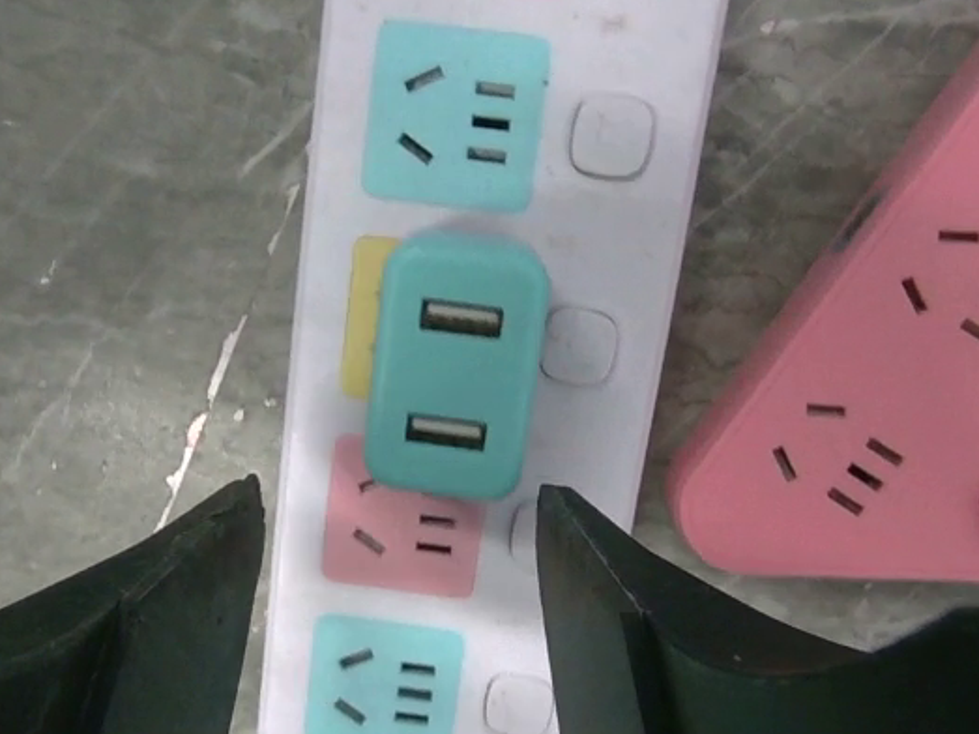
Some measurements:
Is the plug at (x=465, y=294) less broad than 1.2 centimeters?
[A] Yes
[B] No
B
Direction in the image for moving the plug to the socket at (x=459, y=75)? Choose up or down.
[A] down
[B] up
B
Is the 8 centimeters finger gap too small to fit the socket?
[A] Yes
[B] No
B
